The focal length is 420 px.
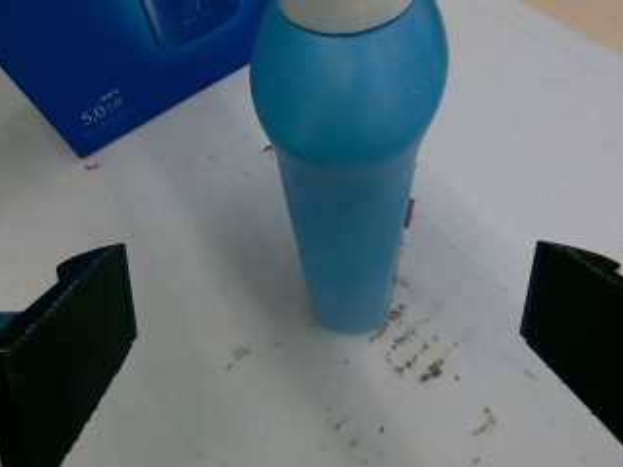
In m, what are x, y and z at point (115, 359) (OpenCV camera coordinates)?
(-0.041, 0.026, 0.086)

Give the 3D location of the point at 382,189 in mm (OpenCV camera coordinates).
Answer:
(19, -12, 120)

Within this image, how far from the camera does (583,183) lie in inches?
10.67

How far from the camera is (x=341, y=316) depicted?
207 mm

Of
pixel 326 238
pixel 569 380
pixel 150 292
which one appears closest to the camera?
pixel 569 380

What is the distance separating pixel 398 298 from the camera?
24.4 cm

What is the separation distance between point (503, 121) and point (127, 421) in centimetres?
30.1

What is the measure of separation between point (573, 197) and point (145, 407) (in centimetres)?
27.8

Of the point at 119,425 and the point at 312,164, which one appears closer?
the point at 312,164

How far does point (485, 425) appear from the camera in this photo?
212 millimetres

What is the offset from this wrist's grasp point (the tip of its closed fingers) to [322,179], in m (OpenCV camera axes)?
(0.002, -0.021, 0.000)

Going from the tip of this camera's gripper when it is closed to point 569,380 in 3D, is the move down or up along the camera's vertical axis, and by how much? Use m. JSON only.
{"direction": "down", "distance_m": 0.023}

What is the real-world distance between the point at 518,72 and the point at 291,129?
0.920 ft

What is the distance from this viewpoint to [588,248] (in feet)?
0.82

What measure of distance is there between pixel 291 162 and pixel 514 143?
8.96 inches

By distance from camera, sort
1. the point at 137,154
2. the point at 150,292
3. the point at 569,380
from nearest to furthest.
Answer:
the point at 569,380 → the point at 150,292 → the point at 137,154

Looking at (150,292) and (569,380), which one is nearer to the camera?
(569,380)

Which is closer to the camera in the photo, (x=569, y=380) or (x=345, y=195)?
(x=569, y=380)

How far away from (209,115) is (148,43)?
0.07 metres

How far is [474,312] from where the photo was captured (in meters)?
0.24

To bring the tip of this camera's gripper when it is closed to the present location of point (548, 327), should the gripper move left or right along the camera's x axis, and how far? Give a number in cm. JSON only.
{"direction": "right", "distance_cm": 5.0}

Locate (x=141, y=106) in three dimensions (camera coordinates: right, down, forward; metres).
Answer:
(-0.128, -0.096, 0.309)

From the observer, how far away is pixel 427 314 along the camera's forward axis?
0.784 feet

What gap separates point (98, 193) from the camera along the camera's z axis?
0.29 metres

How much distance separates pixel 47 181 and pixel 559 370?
33.5 cm

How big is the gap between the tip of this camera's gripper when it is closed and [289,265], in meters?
0.15

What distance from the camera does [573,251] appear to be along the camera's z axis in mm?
89
